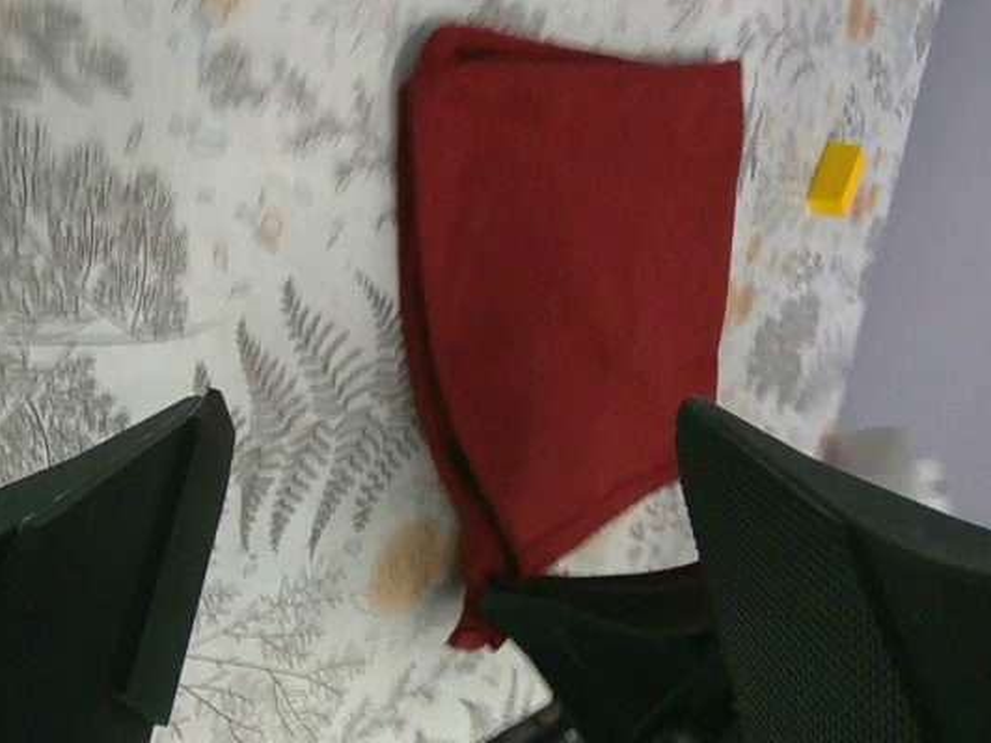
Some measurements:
What's the along-axis gap between the gripper tips and the cloth at [567, 146]?
(A) 187 mm
(B) 318 mm
-> (A) 187 mm
How big is the sideways gap from the hand to the cloth at [567, 146], and which way?
(A) 48 mm to the left
(B) 48 mm to the right
-> (B) 48 mm to the right
